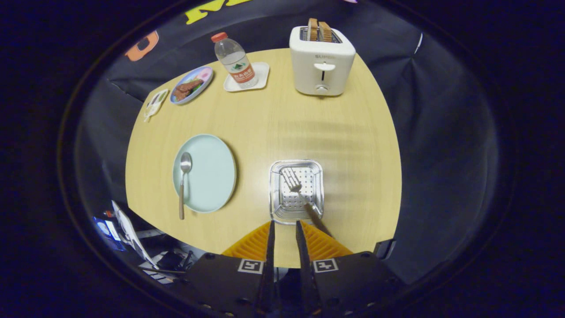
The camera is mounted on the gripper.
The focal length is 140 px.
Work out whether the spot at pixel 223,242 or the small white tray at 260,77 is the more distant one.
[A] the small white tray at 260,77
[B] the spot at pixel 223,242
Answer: A
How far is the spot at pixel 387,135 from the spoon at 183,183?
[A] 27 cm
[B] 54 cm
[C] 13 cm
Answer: B
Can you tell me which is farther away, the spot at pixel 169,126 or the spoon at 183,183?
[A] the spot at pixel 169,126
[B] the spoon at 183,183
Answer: A
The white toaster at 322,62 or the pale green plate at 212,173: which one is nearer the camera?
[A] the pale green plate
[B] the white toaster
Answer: B
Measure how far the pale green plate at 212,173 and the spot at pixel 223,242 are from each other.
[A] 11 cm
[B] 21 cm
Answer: B
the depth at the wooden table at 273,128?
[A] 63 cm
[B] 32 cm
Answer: B
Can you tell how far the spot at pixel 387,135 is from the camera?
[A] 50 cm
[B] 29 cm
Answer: B
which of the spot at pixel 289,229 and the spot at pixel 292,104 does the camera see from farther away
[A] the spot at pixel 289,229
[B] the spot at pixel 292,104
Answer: B
